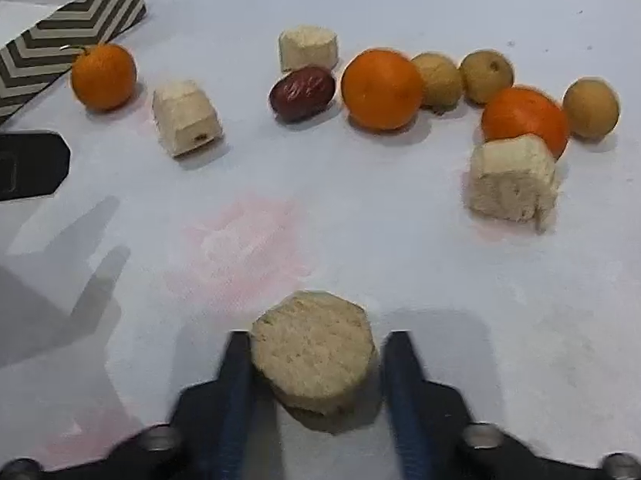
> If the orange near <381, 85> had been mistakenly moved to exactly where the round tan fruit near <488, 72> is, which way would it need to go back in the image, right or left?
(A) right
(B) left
B
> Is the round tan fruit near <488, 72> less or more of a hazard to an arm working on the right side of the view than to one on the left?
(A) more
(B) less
A
